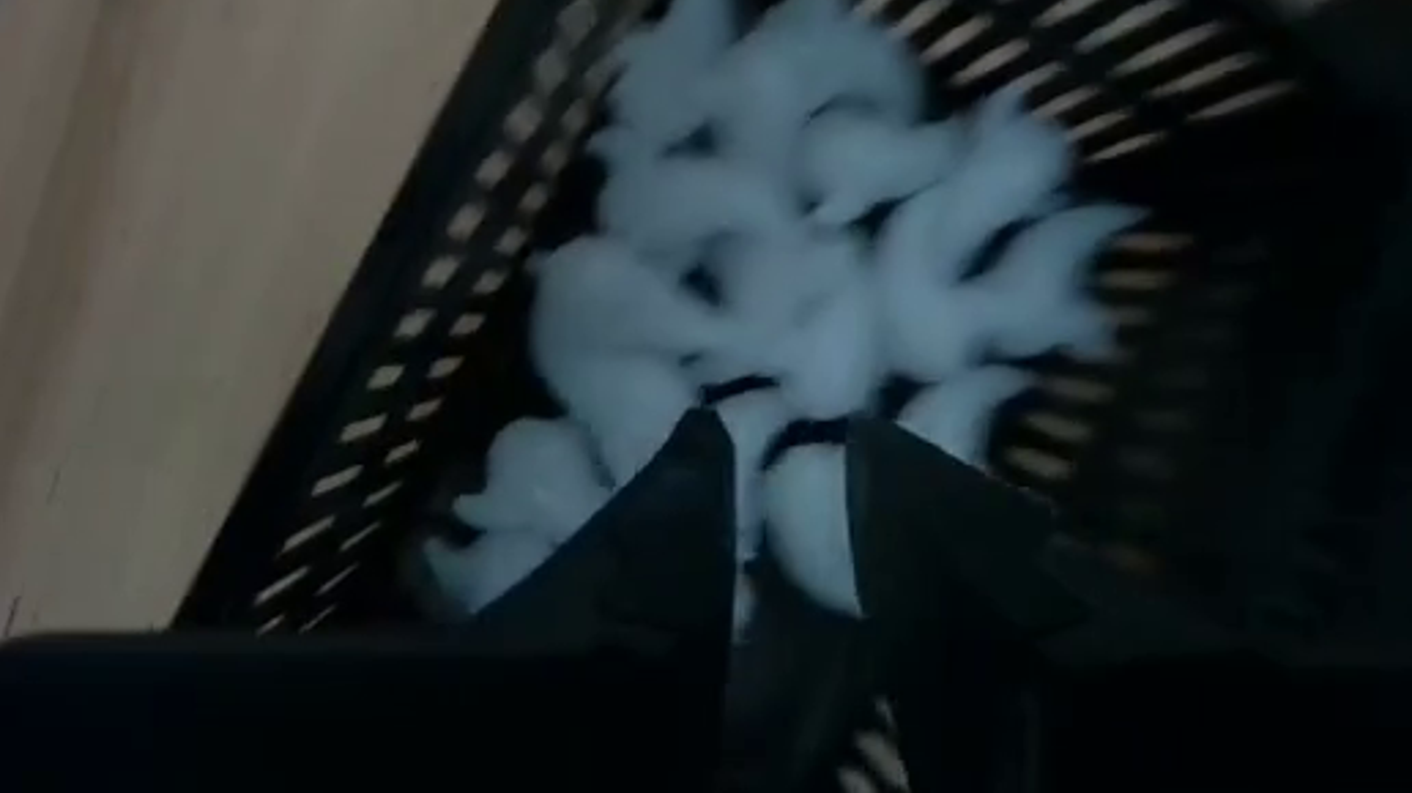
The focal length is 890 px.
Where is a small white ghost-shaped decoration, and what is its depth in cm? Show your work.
Pixel: (543, 496)
Edges: (514, 528), (575, 428)
Size in pixels = √((575 − 514)² + (528 − 428)²) = 117 px
Real size ≈ 1.8 cm
Distance from the camera = focal length × real size ÷ size in pixels = 890 × 1.8 ÷ 117 = 13.7 cm
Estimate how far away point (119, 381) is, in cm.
13.5
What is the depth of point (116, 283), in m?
0.135
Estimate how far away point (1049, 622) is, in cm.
6.0
